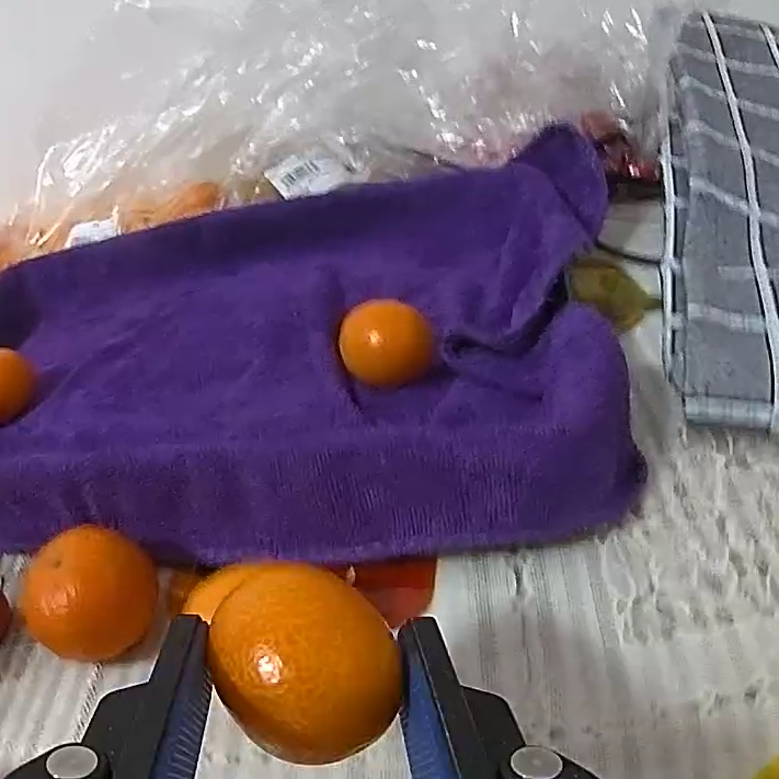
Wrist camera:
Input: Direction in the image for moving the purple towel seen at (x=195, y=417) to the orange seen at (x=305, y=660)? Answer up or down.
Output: Down
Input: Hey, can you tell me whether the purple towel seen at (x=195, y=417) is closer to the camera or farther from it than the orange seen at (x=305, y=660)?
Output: Farther
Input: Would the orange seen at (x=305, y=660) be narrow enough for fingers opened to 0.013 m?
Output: Nope
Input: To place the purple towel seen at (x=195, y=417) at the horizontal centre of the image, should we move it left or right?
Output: Right
